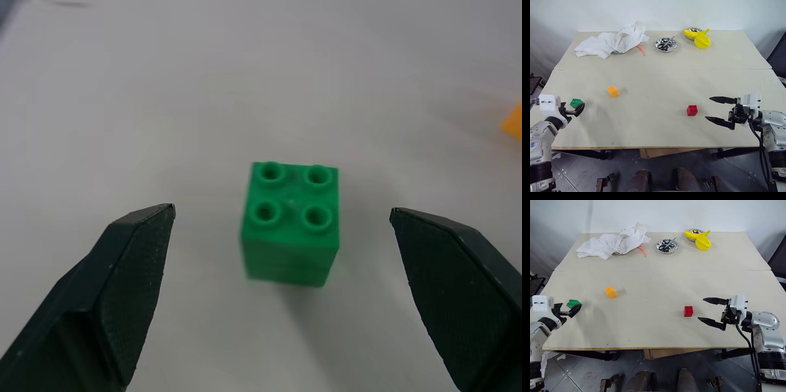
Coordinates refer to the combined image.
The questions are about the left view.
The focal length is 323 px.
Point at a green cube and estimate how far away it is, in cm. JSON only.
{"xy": [290, 221], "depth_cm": 10.3}
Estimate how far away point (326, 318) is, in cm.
11.1
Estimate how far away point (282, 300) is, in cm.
11.6
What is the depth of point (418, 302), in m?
0.08
